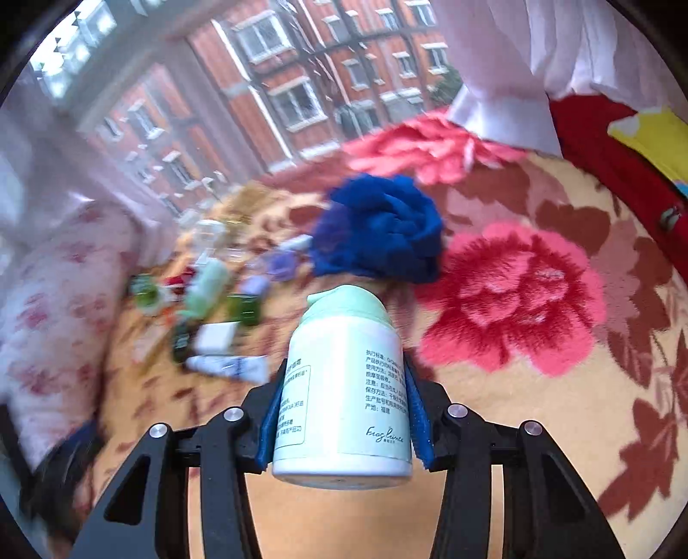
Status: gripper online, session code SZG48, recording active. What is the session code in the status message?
SZG48
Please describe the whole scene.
A black gripper with blue pads holds a white container with a pale green top above a tan surface with a red and pink floral pattern. Behind it are a crumpled blue cloth and a cluster of small bottles, tubes and other items. Sheer curtains frame a window that looks out on a red brick building.
How far from the floral blanket at (x=537, y=408) is the point at (x=371, y=370)? A rough figure will do. Use a full sentence.
Going straight from the point at (x=371, y=370) to the floral blanket at (x=537, y=408) covers 162mm.
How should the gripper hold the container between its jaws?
Hold it by its sides with gentle, steady pressure, and avoid pushing on the top in case it dispenses.
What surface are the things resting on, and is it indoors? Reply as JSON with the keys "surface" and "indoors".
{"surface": "floral blanket", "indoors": true}
